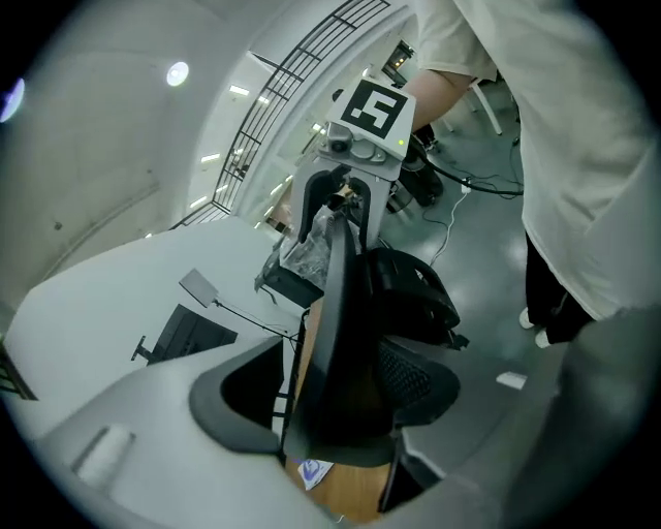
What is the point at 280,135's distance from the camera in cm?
316.4

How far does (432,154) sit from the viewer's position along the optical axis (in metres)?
2.044

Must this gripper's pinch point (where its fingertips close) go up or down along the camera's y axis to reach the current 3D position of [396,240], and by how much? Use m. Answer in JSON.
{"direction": "up", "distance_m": 0.299}

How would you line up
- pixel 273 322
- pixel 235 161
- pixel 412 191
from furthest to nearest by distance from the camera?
1. pixel 235 161
2. pixel 273 322
3. pixel 412 191

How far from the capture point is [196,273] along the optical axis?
4.444 feet

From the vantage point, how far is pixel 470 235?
1030 millimetres

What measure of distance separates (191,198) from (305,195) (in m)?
8.480

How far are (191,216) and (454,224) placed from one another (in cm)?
592.5

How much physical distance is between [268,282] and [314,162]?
1.721 m

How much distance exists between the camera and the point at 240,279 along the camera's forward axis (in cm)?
195.7

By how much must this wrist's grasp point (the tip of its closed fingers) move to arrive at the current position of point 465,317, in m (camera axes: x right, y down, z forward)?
(0.895, 0.337, 0.703)

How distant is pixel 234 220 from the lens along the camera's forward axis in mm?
2827

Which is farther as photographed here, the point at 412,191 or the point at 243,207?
the point at 243,207

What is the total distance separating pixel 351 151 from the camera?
0.156 meters

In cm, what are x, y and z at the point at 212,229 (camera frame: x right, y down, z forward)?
(-199.5, -50.3, 223.8)

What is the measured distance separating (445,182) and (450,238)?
855mm

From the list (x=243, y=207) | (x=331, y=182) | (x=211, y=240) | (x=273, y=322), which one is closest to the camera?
(x=331, y=182)

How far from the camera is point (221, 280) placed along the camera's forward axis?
5.816ft

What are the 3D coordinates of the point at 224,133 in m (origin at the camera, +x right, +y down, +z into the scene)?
(-4.360, -5.203, 4.607)

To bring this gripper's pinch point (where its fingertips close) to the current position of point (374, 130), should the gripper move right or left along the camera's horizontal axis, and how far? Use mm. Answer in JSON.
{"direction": "right", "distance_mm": 41}

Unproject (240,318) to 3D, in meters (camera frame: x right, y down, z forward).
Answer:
(-1.019, 0.669, 1.552)

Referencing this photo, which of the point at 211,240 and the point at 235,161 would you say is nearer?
the point at 211,240

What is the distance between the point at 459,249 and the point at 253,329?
7.232ft

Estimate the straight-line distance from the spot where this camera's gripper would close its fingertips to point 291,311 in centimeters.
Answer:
217.2

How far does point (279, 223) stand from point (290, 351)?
1681 millimetres

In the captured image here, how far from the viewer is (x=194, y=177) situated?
4745mm

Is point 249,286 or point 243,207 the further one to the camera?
point 243,207
